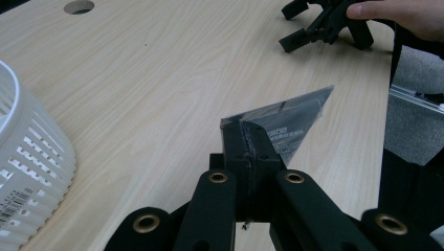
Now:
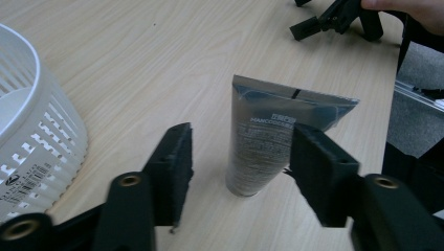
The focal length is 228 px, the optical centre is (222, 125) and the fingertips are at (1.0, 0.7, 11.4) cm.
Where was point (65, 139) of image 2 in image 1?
[49, 163]
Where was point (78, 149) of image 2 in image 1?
[64, 172]
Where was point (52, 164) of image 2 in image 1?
[35, 189]
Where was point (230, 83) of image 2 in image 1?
[221, 98]
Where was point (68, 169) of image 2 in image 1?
[53, 194]
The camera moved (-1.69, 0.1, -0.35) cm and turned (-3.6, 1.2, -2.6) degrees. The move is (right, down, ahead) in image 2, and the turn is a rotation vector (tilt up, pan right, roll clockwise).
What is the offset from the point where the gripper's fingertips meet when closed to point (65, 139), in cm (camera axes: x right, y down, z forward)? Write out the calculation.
Match in image 1: (49, 163)
Lens distortion: small
Corrected for the turn = (49, 163) rotated by (3.6, -1.2, 2.6) degrees = (41, 141)
Shift in x = 41 − 65 = -24 px
Pixels from centre = 41 − 222 = -181 px
Depth = (focal length × move right − pixels from centre × move ahead) / shift = (228 × (-1.69) − (-181) × (-0.35)) / (-24) = (-385.32 − 63.35) / (-24) = -448.67 / (-24) = 18.7 cm
Right of the camera = (x − centre x) × depth / focal length = (65 − 222) × 18.7 / 228 = -12.9 cm
Down from the camera = (y − centre y) × depth / focal length = (139 − 125) × 18.7 / 228 = 1.1 cm
From the fingertips = (right, down, depth) − fingertips = (-12.9, 1.1, 18.7) − (1.0, 0.7, 11.4) = (-13.9, 0.4, 7.3) cm
Would closing now pinch that exact spot? no
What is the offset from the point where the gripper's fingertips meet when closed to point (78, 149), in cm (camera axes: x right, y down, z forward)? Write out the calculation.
Match in image 1: (64, 172)
Lens distortion: small
Corrected for the turn = (64, 172) rotated by (3.6, -1.2, 2.6) degrees = (57, 151)
Shift in x = 57 − 78 = -21 px
Pixels from centre = 57 − 222 = -165 px
Depth = (focal length × move right − pixels from centre × move ahead) / shift = (228 × (-1.69) − (-165) × (-0.35)) / (-21) = (-385.32 − 57.75) / (-21) = -443.07 / (-21) = 21.1 cm
Right of the camera ≈ -13.5 cm
Down from the camera ≈ 2.2 cm
From the fingertips = (right, down, depth) − fingertips = (-13.5, 2.2, 21.1) − (1.0, 0.7, 11.4) = (-14.5, 1.5, 9.7) cm
Would closing now pinch that exact spot? no
